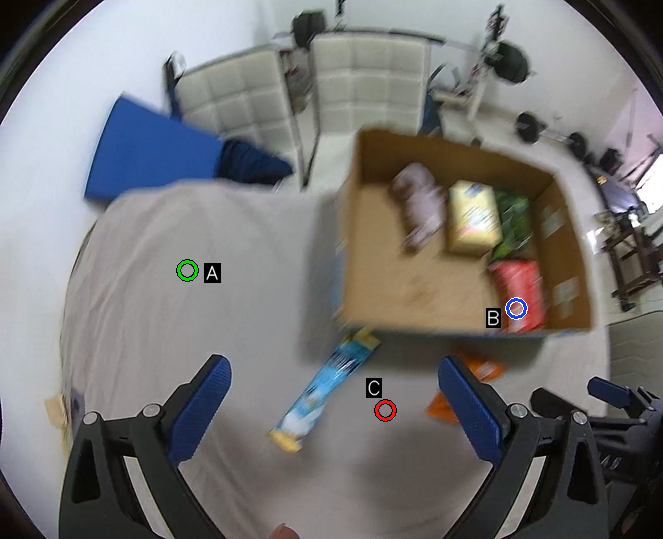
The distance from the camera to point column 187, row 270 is 351 millimeters.
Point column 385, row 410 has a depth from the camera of 278 millimeters.
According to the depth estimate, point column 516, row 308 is 274 millimeters from the camera.
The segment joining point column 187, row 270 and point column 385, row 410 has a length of 348 millimeters.
